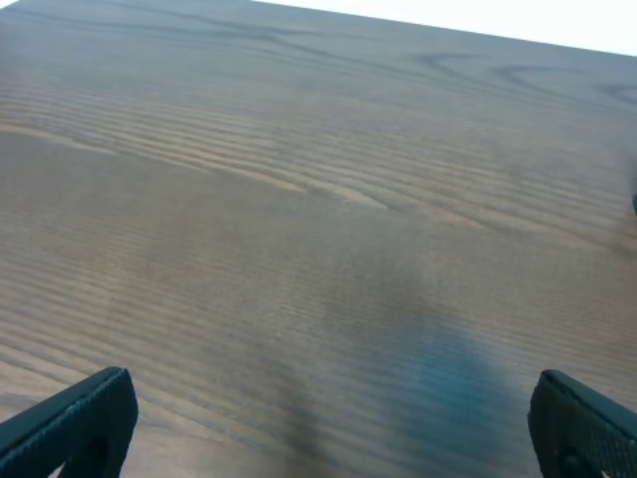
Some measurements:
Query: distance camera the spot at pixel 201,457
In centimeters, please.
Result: 20.0 centimeters
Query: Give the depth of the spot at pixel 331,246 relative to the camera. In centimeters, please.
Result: 28.9 centimeters
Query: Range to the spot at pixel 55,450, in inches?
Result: 2.8 inches
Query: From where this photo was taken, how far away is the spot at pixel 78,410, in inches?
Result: 3.0 inches
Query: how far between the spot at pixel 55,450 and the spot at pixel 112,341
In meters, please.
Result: 0.183 meters
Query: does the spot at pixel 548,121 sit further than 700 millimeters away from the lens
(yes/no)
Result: No
